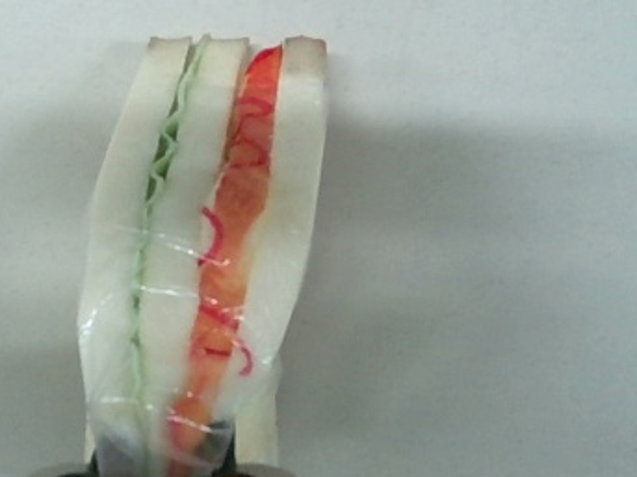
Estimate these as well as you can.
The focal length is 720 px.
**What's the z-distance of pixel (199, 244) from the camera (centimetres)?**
14.0 centimetres.

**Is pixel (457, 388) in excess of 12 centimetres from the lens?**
Yes.

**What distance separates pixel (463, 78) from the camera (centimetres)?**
The depth is 21.5 centimetres.

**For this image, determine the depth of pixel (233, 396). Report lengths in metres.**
The camera is 0.130 metres from pixel (233, 396).

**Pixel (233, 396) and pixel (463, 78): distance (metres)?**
Close to 0.127 metres.

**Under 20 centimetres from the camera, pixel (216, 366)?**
Yes.

